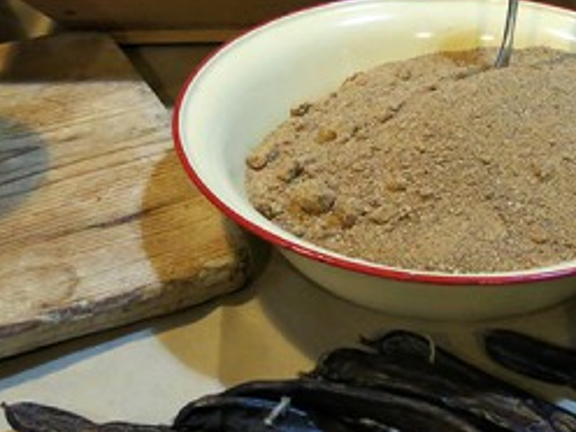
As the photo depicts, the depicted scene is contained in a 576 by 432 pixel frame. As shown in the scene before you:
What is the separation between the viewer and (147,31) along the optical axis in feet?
3.93

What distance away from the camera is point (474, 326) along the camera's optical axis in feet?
2.66

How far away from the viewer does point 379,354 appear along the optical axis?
2.54 ft

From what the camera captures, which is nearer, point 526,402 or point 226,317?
point 526,402

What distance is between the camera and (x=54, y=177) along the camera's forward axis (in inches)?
38.1

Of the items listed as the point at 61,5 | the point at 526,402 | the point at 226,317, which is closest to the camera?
the point at 526,402

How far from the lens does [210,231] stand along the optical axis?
88cm

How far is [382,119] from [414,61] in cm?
11

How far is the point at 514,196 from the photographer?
0.77m

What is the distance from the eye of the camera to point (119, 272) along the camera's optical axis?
0.85 metres

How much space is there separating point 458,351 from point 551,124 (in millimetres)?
196

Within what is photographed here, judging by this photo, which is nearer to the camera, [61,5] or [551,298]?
[551,298]

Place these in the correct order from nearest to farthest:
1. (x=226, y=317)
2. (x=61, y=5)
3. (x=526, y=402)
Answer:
(x=526, y=402) < (x=226, y=317) < (x=61, y=5)

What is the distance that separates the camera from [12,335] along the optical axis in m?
0.81

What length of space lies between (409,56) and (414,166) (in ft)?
0.65

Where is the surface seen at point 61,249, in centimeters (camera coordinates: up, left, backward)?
(-3, 18, -88)

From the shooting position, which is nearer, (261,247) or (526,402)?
(526,402)

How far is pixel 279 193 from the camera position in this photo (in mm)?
823

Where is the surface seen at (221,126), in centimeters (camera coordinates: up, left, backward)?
(7, 5, -85)

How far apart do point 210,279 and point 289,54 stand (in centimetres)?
22

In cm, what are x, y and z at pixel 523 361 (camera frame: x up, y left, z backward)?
(-11, -17, -76)

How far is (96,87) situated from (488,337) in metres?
0.51

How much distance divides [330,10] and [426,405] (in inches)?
16.5
